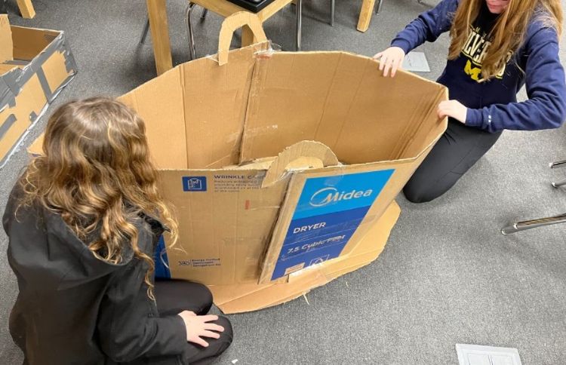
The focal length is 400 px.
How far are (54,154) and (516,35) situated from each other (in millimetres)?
1238

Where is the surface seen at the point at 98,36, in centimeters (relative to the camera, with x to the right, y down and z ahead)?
(-90, -71, 195)

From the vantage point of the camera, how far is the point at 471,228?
4.93ft

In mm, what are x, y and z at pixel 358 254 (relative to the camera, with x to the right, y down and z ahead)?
(254, 244, 1352)

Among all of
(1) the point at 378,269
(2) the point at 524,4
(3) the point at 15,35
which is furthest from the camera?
(3) the point at 15,35

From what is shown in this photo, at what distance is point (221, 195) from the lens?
31.5 inches

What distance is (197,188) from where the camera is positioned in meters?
0.77

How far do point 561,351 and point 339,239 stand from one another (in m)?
0.81

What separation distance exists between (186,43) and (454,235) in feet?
5.00

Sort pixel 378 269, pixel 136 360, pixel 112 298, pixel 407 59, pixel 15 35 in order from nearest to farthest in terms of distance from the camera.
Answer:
1. pixel 112 298
2. pixel 136 360
3. pixel 378 269
4. pixel 15 35
5. pixel 407 59

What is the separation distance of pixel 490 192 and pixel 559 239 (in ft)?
0.97

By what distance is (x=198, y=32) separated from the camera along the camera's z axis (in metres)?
2.08

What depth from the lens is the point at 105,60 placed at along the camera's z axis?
1833 millimetres

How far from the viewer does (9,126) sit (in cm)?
141

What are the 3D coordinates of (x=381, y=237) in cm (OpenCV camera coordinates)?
(35, 19, 140)

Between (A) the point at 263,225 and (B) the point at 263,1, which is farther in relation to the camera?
(B) the point at 263,1

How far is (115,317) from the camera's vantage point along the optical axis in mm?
704

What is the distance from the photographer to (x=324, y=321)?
1216 millimetres

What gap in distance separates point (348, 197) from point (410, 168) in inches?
6.0

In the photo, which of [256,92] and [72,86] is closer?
[256,92]

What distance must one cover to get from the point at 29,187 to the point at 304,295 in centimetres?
84

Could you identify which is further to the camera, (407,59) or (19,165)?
(407,59)

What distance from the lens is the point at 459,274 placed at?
4.53 ft
